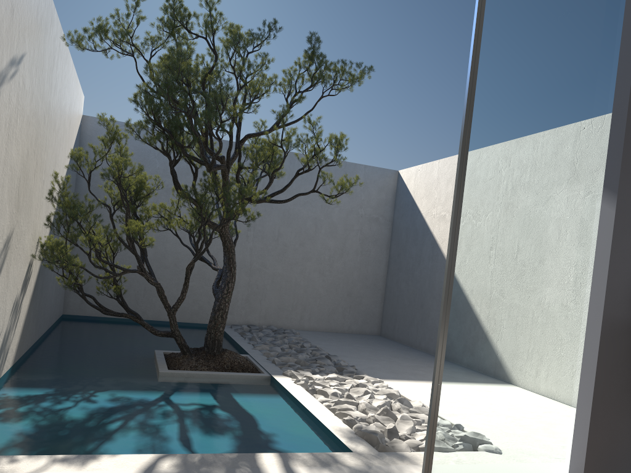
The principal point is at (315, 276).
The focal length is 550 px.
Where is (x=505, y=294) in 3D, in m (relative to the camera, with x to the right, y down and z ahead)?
(0.98, 0.10, 2.80)

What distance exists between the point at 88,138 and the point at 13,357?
4089 millimetres

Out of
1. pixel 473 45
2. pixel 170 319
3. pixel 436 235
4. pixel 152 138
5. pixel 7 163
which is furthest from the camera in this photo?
pixel 436 235

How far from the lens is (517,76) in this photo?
108 inches

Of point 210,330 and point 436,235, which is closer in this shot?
point 210,330

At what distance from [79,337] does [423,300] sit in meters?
4.57

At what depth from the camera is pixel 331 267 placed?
28.7ft

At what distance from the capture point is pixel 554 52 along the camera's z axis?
9.23 ft

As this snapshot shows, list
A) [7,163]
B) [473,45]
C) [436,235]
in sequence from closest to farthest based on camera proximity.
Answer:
[473,45] < [7,163] < [436,235]

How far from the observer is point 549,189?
2853mm

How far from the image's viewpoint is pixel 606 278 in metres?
2.87

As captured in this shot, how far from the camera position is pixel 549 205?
286 centimetres

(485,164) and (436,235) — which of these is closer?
(485,164)

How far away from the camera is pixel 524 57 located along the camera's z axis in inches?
109

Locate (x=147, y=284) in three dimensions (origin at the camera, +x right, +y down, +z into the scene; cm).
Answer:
(-242, 12, 785)

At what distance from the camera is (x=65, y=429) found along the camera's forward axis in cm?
318

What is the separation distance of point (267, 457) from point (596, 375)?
1805 mm

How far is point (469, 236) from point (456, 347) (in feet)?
1.82

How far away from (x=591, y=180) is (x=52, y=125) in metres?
4.60

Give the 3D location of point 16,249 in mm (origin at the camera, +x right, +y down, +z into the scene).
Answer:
(-2225, -200, 4054)

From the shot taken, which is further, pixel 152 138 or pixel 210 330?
pixel 210 330

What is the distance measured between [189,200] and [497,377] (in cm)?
294

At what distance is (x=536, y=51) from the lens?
9.11 ft
